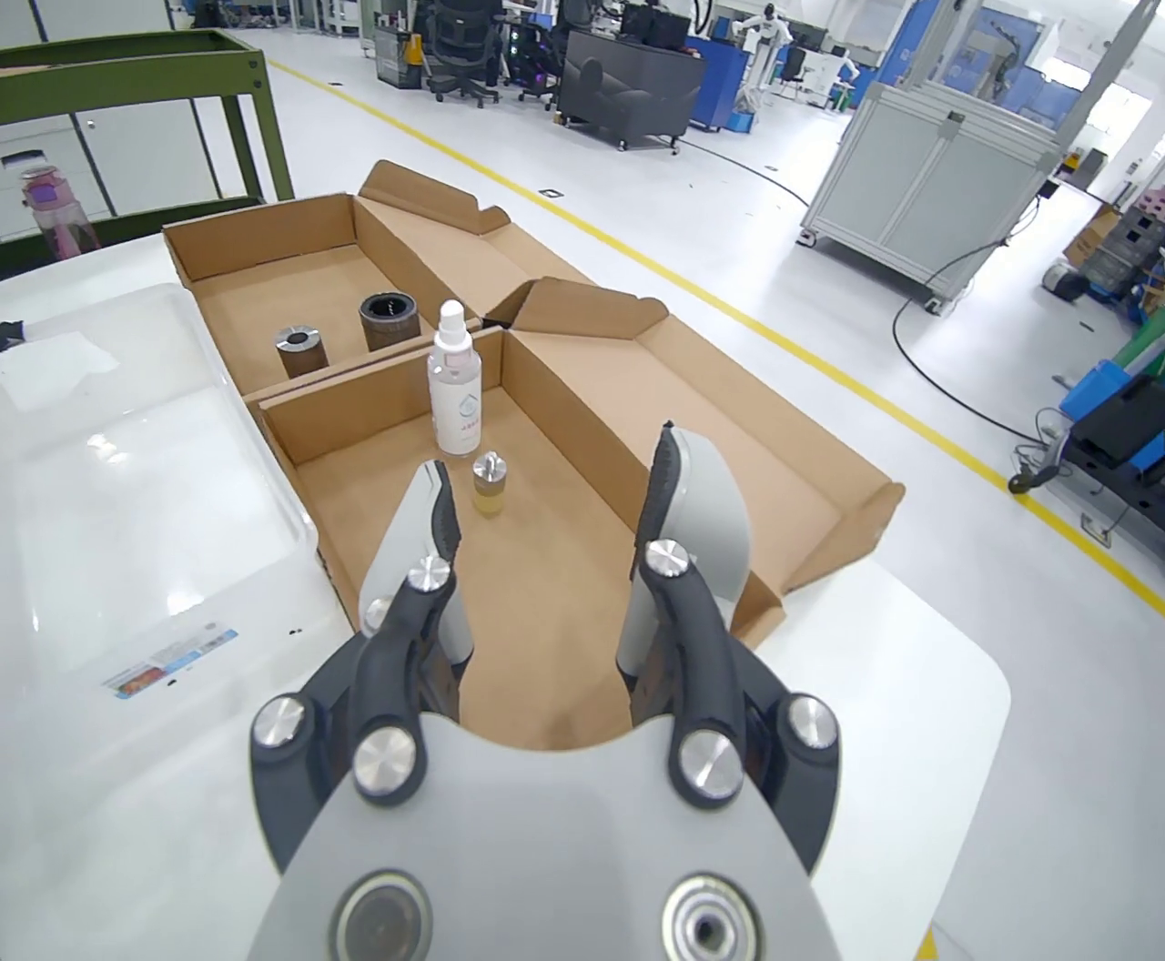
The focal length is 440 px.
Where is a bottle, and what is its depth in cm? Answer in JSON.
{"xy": [455, 365], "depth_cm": 31.7}
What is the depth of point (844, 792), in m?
0.27
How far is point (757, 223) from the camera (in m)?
2.80
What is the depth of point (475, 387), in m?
0.34
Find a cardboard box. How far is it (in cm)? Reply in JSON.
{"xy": [588, 369], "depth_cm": 41.7}
